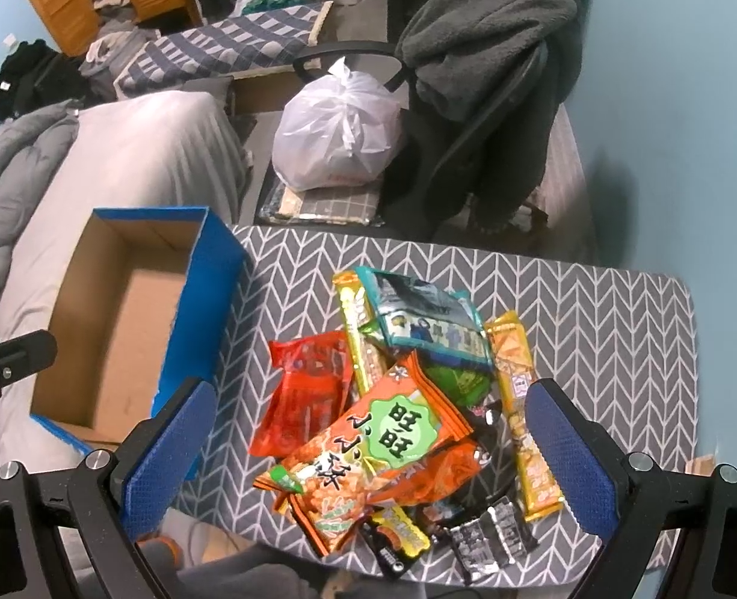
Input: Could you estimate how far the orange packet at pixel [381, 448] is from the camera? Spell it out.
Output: twenty-four centimetres
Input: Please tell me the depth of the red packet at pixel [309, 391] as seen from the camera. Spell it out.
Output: thirty-five centimetres
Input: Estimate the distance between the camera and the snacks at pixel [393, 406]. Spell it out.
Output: twenty-six centimetres
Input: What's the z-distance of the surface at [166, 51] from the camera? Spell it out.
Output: one hundred thirty-four centimetres
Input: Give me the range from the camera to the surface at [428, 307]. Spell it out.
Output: thirty-three centimetres
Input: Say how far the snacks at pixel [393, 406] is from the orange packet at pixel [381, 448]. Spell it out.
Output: three centimetres
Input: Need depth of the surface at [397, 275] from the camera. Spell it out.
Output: thirty-four centimetres
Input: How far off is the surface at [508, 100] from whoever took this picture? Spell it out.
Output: thirty-four centimetres
